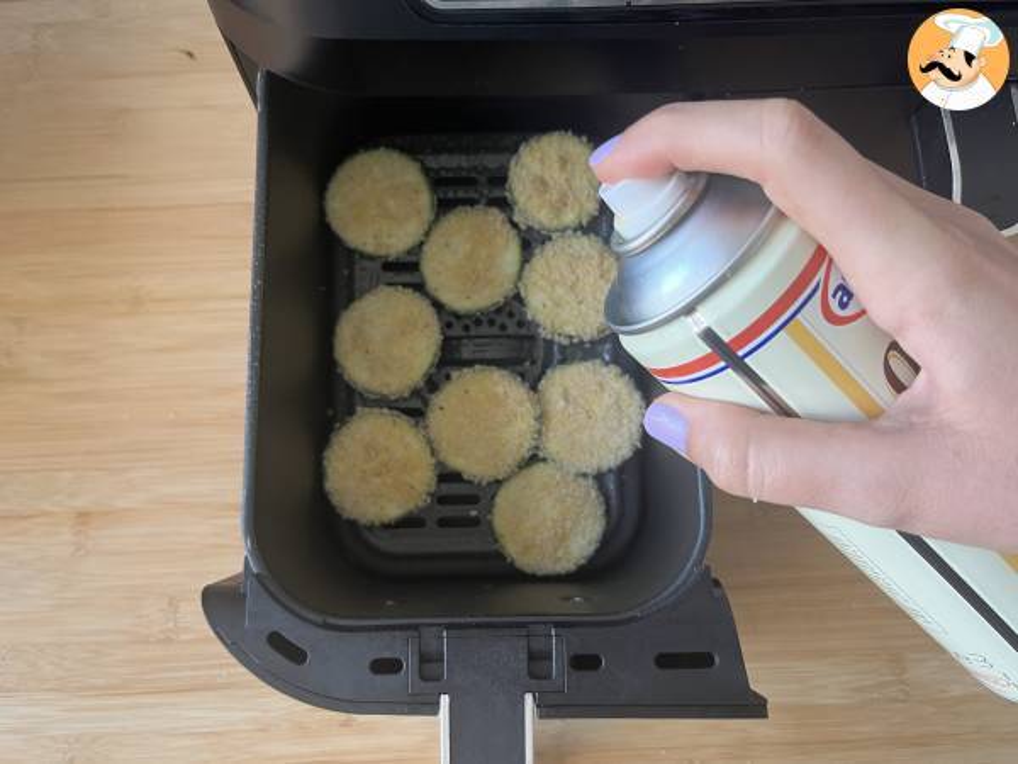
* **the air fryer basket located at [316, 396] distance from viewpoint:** 665 millimetres
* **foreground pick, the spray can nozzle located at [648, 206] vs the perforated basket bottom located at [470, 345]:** the spray can nozzle
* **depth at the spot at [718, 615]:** 543 millimetres
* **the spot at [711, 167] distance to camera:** 490 millimetres
